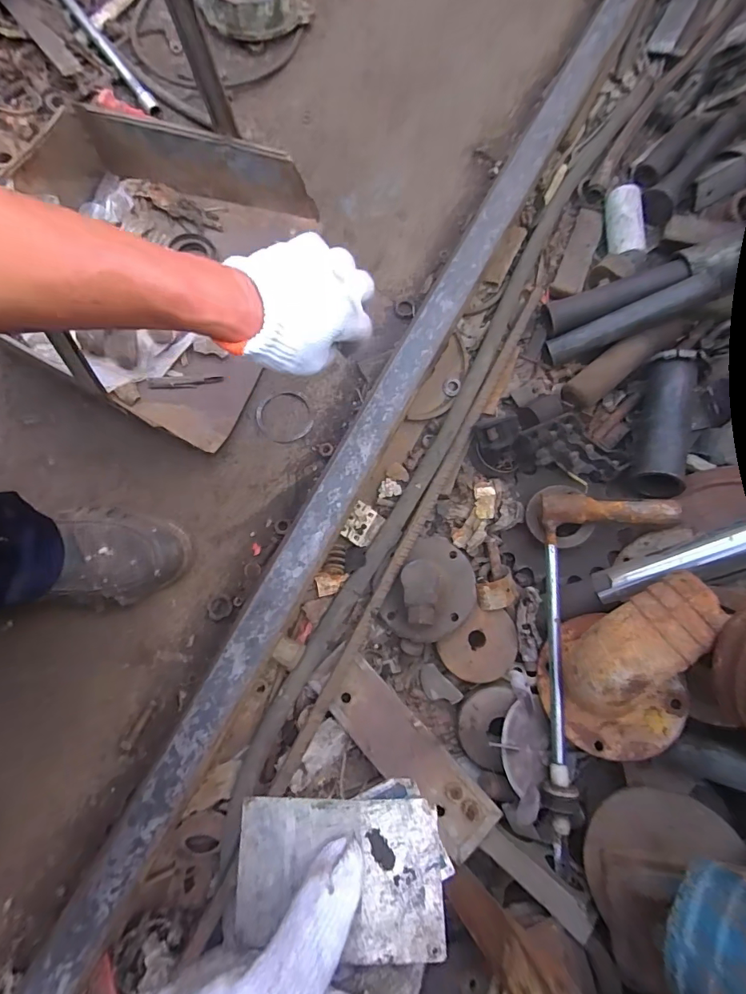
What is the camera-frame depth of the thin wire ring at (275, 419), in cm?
55.6
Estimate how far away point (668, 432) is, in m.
0.460
